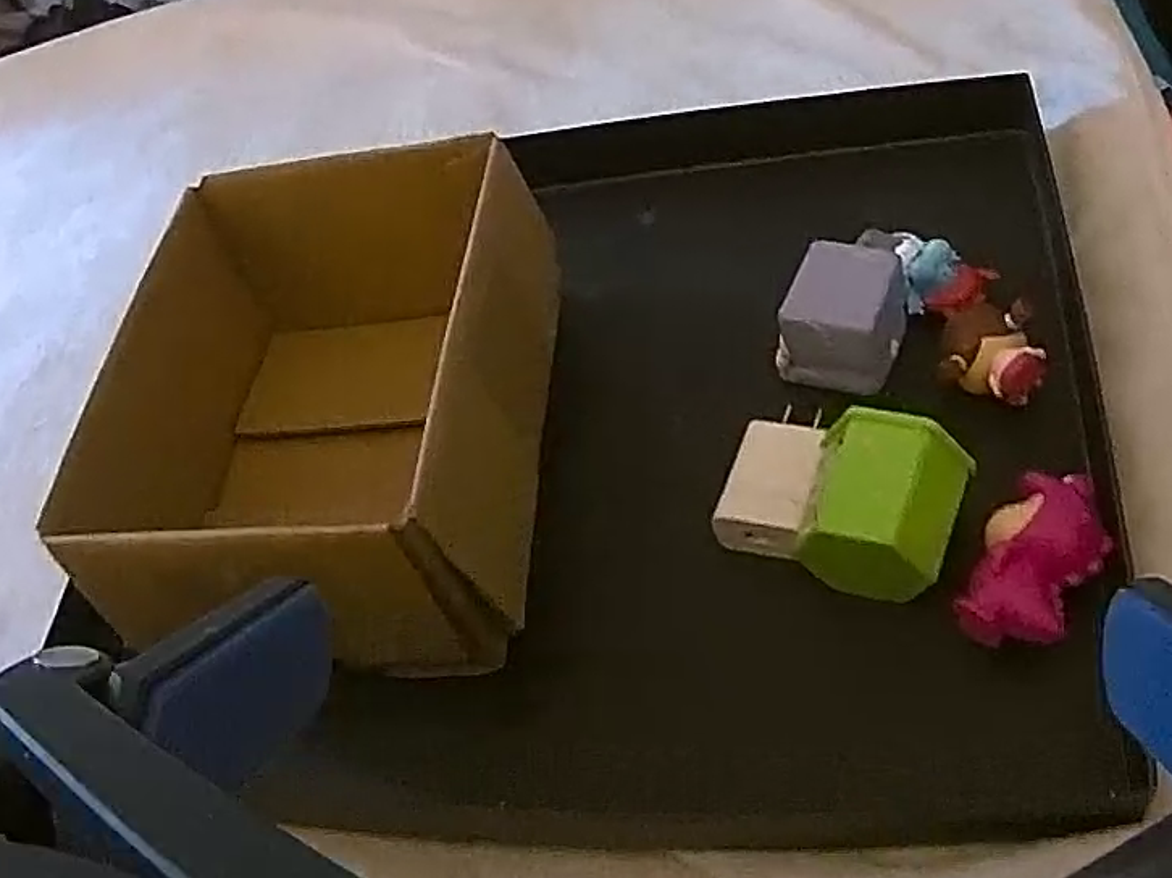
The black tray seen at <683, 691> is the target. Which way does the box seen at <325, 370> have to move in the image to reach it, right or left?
right
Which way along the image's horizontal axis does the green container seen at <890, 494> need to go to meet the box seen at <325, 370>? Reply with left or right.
left
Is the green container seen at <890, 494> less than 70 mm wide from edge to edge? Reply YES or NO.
YES
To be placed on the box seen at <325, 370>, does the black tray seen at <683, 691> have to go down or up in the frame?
up
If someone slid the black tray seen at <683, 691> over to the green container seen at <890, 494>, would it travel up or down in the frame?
up
